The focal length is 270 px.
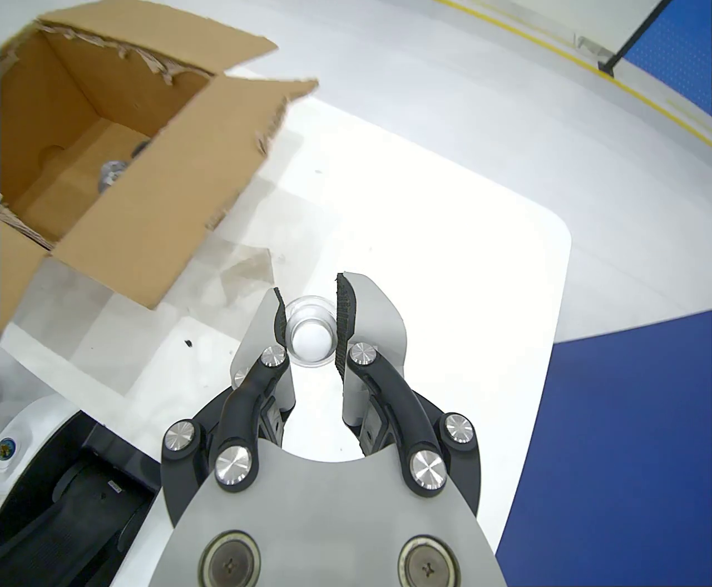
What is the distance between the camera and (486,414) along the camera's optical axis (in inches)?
13.31

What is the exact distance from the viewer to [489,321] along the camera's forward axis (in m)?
0.38

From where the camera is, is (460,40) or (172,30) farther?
(460,40)

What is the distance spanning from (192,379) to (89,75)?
1.450 feet

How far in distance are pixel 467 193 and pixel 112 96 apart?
0.57m

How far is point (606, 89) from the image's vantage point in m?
1.83

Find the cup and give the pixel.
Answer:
(312, 333)

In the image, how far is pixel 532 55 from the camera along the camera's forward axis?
1.82 m

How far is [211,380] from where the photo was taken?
0.32 metres

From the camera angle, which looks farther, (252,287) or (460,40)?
(460,40)

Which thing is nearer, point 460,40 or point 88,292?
point 88,292

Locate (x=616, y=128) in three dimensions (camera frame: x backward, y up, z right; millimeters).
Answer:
(-1676, 1119, 1932)

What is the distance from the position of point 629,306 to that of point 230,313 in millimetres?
1831

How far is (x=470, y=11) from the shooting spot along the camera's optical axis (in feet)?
6.25

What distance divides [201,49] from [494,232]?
474mm

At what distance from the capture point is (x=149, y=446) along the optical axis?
0.29 m

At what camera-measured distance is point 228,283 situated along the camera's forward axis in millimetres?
355

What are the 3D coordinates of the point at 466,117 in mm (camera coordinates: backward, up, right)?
(-1497, 990, 717)
